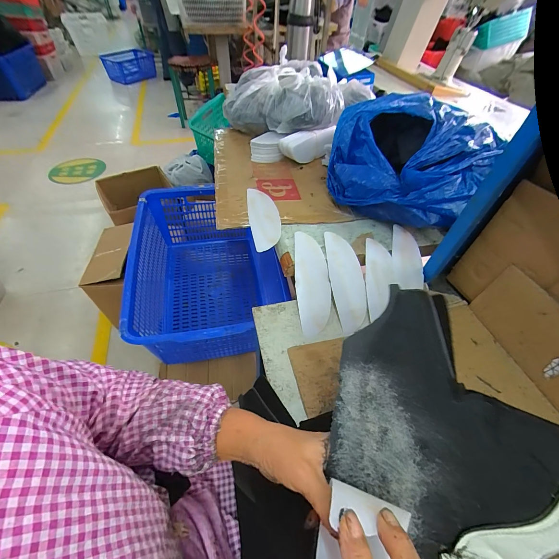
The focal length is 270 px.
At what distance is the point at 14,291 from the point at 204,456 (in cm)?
166.8

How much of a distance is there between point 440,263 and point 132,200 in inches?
60.20

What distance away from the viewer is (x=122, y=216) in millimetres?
1201

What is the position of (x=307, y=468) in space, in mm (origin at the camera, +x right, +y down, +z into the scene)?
(25, 169, 240)

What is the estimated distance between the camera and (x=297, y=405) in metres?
0.423

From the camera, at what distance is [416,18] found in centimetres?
126.6

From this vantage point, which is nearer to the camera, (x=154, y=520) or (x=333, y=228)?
(x=154, y=520)

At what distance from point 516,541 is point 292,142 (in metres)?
0.809

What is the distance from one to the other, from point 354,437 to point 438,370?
10.0 centimetres

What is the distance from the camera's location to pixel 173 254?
107.8cm

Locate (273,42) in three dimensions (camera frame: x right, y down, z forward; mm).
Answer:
(-50, -1967, 2221)

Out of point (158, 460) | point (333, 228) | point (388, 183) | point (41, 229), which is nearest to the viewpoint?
point (158, 460)

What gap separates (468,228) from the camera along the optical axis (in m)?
0.460

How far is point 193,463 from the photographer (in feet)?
0.898

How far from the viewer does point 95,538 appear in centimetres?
17.6

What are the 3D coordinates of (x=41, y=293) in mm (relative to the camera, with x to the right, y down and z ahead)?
(-1201, 71, 1351)

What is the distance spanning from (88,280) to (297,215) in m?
0.814

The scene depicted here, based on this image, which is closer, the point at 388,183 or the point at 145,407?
the point at 145,407

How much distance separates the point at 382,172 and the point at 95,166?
2.407 m

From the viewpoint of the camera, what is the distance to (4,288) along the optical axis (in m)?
1.360

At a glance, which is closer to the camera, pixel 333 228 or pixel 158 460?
pixel 158 460

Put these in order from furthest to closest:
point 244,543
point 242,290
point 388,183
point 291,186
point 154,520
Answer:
point 242,290 → point 291,186 → point 388,183 → point 244,543 → point 154,520

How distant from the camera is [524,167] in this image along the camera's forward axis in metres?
0.382
